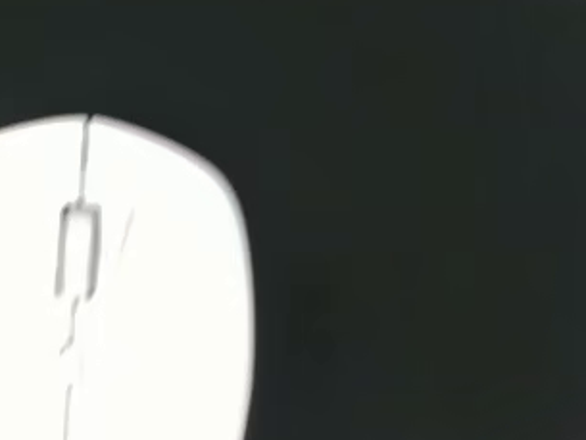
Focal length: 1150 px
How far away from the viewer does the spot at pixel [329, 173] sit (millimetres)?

216 millimetres

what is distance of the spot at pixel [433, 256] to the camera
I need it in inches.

8.7 inches

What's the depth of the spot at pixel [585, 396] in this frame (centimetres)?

22.7 centimetres

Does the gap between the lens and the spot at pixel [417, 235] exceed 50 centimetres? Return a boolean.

false

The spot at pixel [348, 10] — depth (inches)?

8.4 inches

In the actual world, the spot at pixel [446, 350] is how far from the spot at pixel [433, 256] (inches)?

0.7 inches

